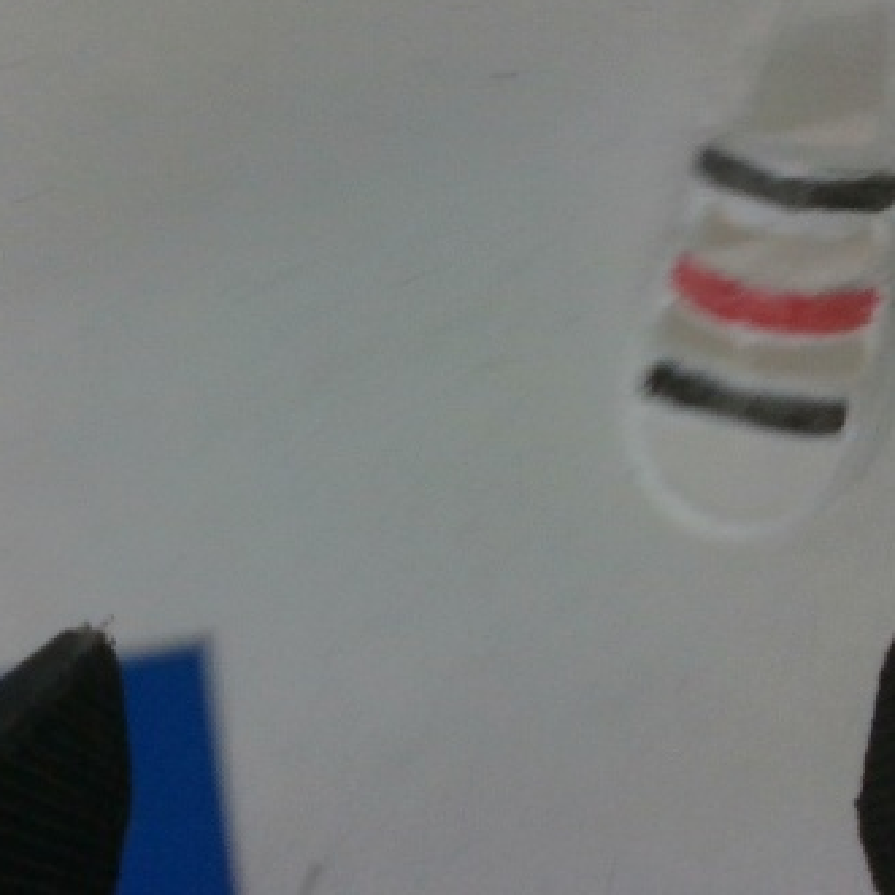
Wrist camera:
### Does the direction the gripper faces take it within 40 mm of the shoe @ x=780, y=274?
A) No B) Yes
A

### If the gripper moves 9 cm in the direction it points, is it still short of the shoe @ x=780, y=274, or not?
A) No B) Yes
B

